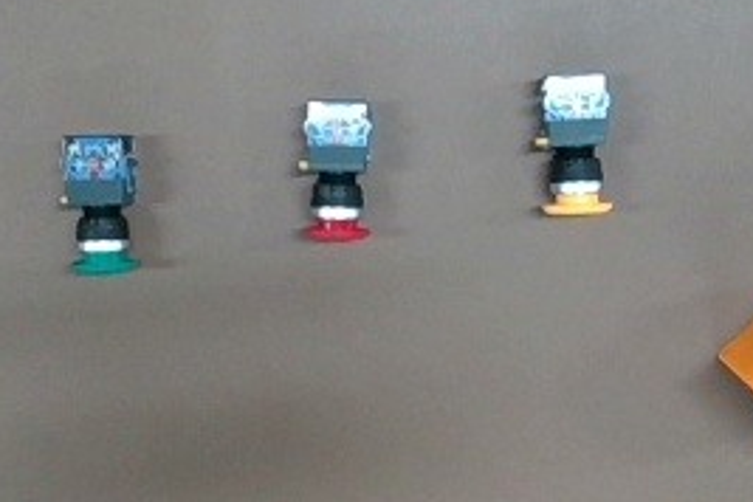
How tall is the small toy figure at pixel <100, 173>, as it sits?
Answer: 2.9 centimetres
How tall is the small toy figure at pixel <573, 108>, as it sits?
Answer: 2.9 centimetres
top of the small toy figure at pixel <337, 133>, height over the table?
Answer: 2.6 centimetres
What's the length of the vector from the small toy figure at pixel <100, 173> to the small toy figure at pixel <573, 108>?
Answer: 26.5 centimetres
